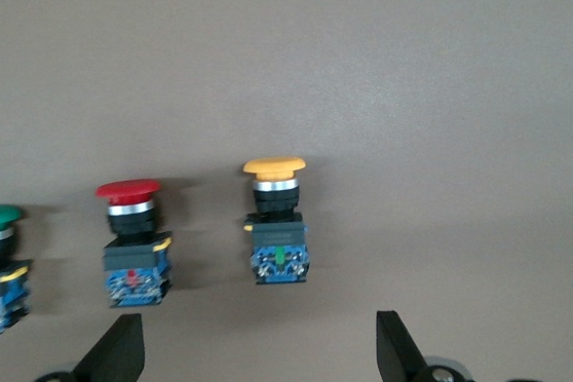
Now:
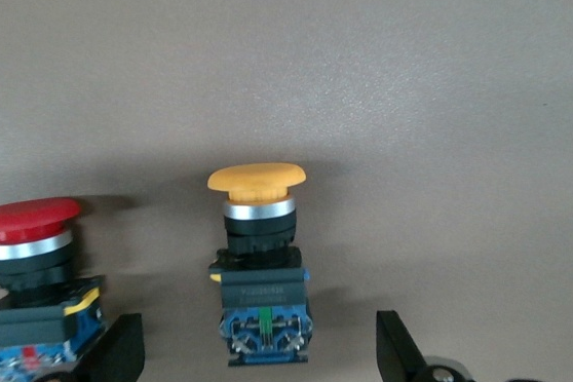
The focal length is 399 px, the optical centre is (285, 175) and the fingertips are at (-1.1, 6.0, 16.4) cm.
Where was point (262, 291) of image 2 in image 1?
[277, 236]
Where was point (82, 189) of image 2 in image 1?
[160, 173]
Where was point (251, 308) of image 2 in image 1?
[270, 247]
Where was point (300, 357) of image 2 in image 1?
[301, 279]
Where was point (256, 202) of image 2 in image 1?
[274, 180]
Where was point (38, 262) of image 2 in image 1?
[136, 217]
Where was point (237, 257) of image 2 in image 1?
[262, 214]
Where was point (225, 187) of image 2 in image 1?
[254, 170]
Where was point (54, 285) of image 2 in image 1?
[146, 233]
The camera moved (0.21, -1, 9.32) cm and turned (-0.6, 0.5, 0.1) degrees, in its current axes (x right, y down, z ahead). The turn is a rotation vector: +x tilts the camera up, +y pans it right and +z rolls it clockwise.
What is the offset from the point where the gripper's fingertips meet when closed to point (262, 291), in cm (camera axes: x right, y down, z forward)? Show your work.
In image 1: (277, 236)
Lens distortion: small
With the camera's turn undone = (277, 236) rotated by (0.6, -0.5, -0.1) degrees = (274, 232)
Disparity in y = 232 − 291 = -59 px
Pixels from centre = 232 − 175 = 57 px
Depth = (focal length × move down − pixels from centre × move ahead) ÷ disparity = (399 × (-1) − 57 × 9.32) ÷ (-59) = (-399 − 531.24) ÷ (-59) = -930.24 ÷ (-59) = 15.8 cm
Right of the camera = (x − centre x) × depth ÷ focal length = (262 − 285) × 15.8 ÷ 399 = -0.9 cm
Down from the camera = (y − centre y) × depth ÷ focal length = (291 − 175) × 15.8 ÷ 399 = 4.6 cm
From the fingertips = (right, down, depth) − fingertips = (-0.9, 4.6, 15.8) − (-1.1, 6.0, 16.4) = (0.2, -1.4, -0.6) cm
Between the fingers? maybe
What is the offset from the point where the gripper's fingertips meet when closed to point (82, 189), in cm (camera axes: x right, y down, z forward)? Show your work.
In image 1: (160, 173)
Lens distortion: small
With the camera's turn undone = (160, 173) rotated by (0.6, -0.5, -0.1) degrees = (156, 169)
Disparity in x = 156 − 82 = 74 px
Pixels from centre = 156 − 285 = -129 px
Depth = (focal length × move right − pixels from centre × move ahead) ÷ disparity = (399 × 0.21 − (-129) × 9.32) ÷ 74 = (83.79 − (-1202.28)) ÷ 74 = 1286.07 ÷ 74 = 17.4 cm
Right of the camera = (x − centre x) × depth ÷ focal length = (82 − 285) × 17.4 ÷ 399 = -8.9 cm
Down from the camera = (y − centre y) × depth ÷ focal length = (189 − 175) × 17.4 ÷ 399 = 0.6 cm
From the fingertips = (right, down, depth) − fingertips = (-8.9, 0.6, 17.4) − (-1.1, 6.0, 16.4) = (-7.8, -5.4, 1.0) cm
Between the fingers? no
